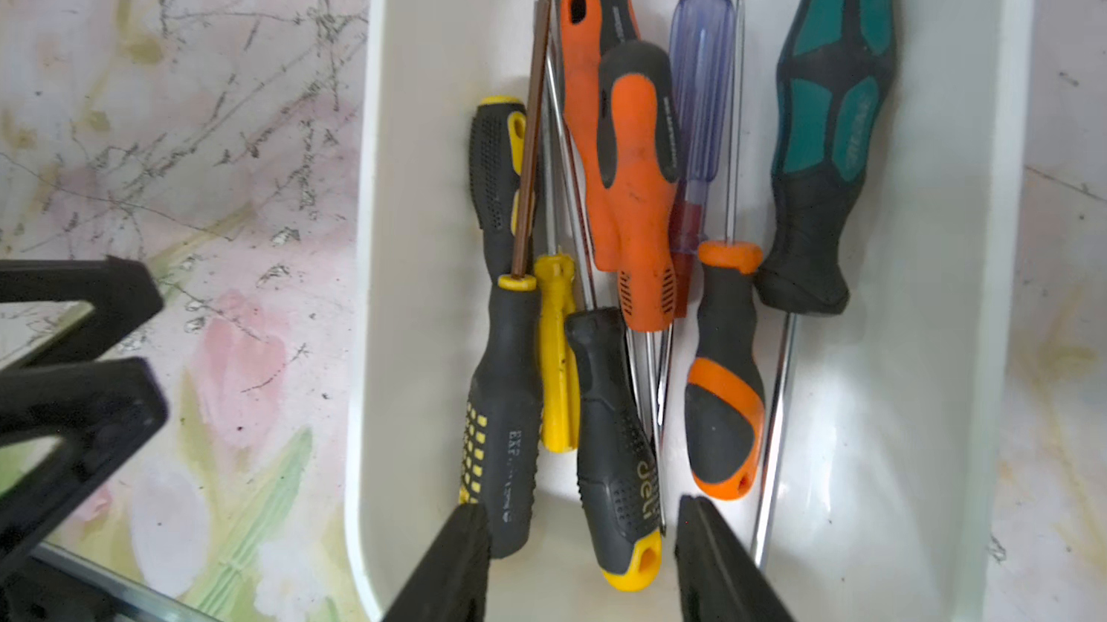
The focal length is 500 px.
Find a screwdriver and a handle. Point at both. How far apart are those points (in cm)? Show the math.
Screwdriver: pixel (839, 50), depth ≈ 14.5 cm
Handle: pixel (616, 458), depth ≈ 16.6 cm
Difference in the image plane ≈ 13.4 cm
Depth difference = 16.6 − 14.5 = 2.1 cm
Distance = √(difference in the image plane² + depth difference²) = √(13.4² + 2.1²) = 13.6 cm
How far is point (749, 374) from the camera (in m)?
0.16
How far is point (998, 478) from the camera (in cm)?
16.3
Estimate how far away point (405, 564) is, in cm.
16.4
